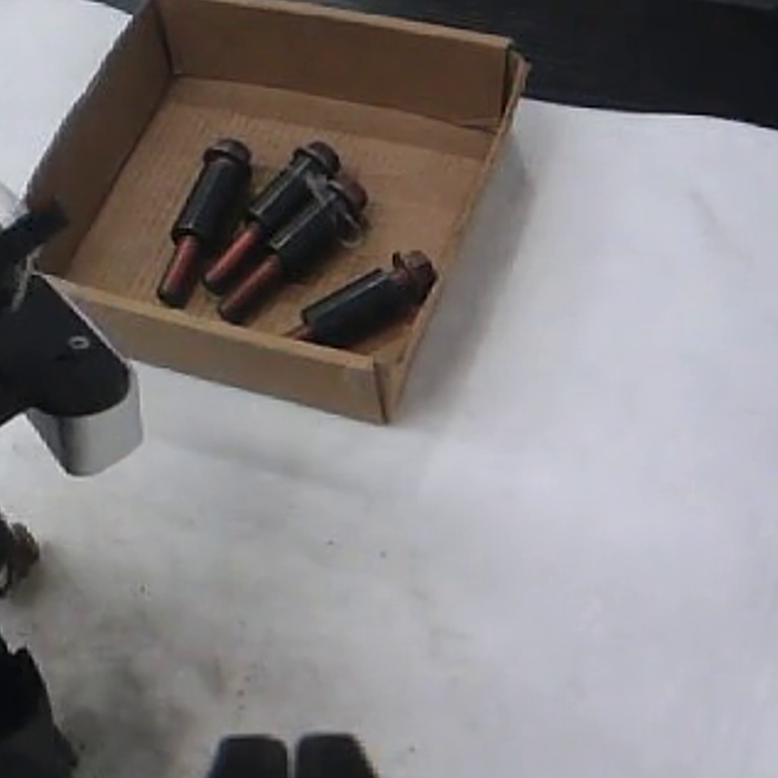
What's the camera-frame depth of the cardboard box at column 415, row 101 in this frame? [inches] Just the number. 19.1
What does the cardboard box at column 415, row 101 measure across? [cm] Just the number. 16.0
